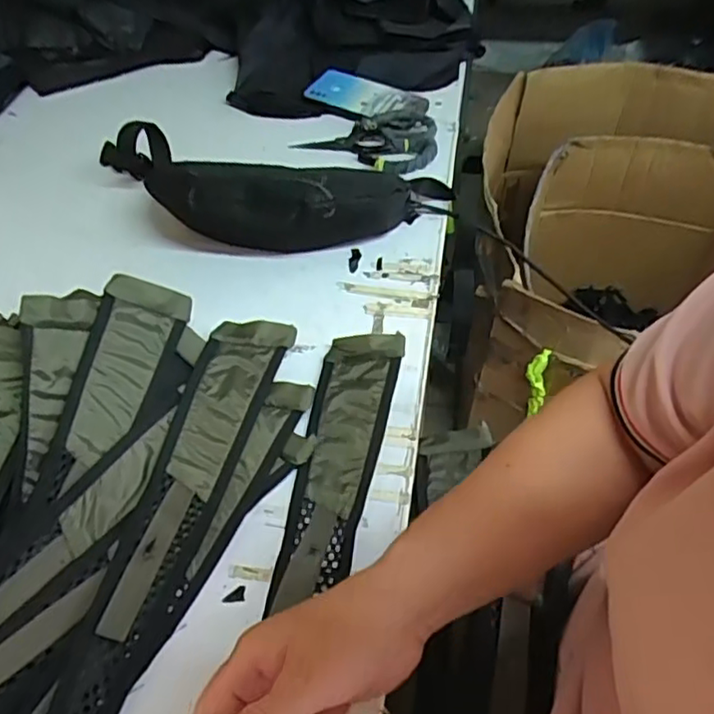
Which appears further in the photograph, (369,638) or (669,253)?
(669,253)

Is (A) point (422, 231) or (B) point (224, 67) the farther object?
(B) point (224, 67)

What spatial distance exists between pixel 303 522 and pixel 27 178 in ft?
1.890

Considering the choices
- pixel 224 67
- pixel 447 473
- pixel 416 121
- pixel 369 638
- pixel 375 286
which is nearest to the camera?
pixel 369 638

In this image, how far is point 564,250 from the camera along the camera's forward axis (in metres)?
1.401

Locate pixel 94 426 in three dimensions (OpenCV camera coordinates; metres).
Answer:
(-0.210, 0.055, 0.504)

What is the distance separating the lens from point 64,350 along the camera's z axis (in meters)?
0.502

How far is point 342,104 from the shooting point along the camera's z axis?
85.3 cm

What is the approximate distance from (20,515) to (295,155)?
54.7cm

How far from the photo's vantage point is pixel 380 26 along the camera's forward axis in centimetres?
91.1

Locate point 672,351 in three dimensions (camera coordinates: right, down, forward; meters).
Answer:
(0.165, -0.003, 0.330)

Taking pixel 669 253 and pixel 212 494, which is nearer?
pixel 212 494

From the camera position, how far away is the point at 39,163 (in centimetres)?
77.4

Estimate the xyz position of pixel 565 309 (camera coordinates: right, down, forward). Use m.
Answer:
(0.277, -0.063, 0.836)

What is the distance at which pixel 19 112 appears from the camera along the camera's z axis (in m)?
0.872

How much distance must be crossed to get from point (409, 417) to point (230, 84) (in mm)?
571

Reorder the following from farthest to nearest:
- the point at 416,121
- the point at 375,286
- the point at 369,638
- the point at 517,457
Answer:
the point at 416,121 > the point at 375,286 > the point at 517,457 > the point at 369,638

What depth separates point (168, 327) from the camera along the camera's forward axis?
56.7 centimetres

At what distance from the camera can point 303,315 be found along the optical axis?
25.09 inches

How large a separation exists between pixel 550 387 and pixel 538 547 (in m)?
0.617

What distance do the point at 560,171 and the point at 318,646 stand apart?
1.114 meters

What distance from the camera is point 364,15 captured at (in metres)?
0.955

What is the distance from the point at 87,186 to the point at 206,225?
0.228 meters
